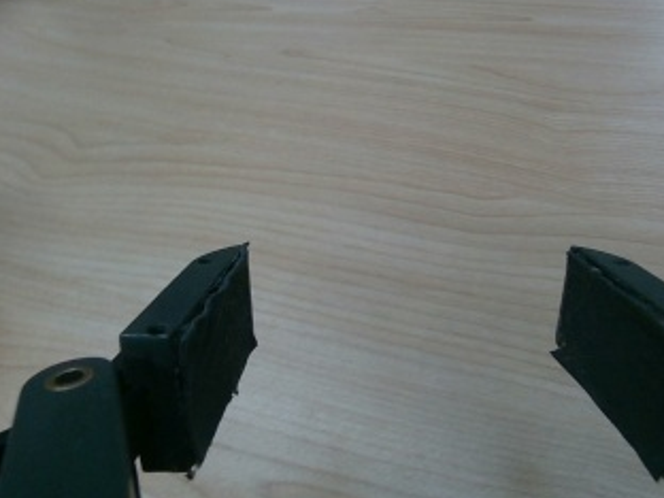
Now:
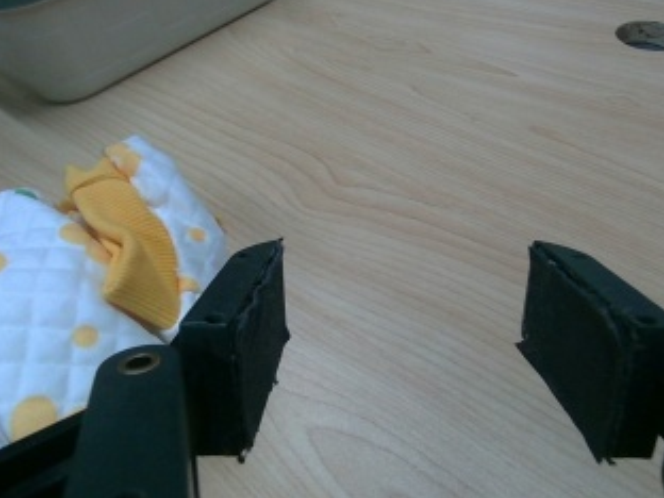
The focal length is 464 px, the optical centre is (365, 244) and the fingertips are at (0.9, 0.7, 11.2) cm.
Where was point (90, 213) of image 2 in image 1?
out of view
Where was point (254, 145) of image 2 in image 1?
out of view
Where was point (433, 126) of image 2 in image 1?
[185, 71]
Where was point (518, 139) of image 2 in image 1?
[270, 64]
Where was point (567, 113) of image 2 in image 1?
[318, 32]
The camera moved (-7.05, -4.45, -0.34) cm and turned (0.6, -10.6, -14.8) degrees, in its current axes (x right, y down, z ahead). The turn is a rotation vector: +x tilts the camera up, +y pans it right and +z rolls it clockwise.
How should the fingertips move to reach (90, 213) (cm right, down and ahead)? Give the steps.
In image 1: out of view, so can't triangulate
Depth by eye ≈ 17.1 cm
Right of the camera = (x - centre x) × depth / focal length = (90 - 365) × 17.1 / 464 = -10.1 cm
Down from the camera = (y - centre y) × depth / focal length = (213 - 244) × 17.1 / 464 = -1.1 cm
From the fingertips = (right, down, depth) - fingertips = (-10.1, -1.1, 17.1) - (0.9, 0.7, 11.2) = (-11.0, -1.8, 5.9) cm
Would closing now pinch that exact spot? no
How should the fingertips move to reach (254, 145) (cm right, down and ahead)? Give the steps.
In image 1: out of view, so can't triangulate
Depth by eye ≈ 30.3 cm
Right of the camera = (x - centre x) × depth / focal length = (254 - 365) × 30.3 / 464 = -7.2 cm
Down from the camera = (y - centre y) × depth / focal length = (145 - 244) × 30.3 / 464 = -6.5 cm
From the fingertips = (right, down, depth) - fingertips = (-7.2, -6.5, 30.3) - (0.9, 0.7, 11.2) = (-8.1, -7.2, 19.1) cm
Would closing now pinch that exact spot? no
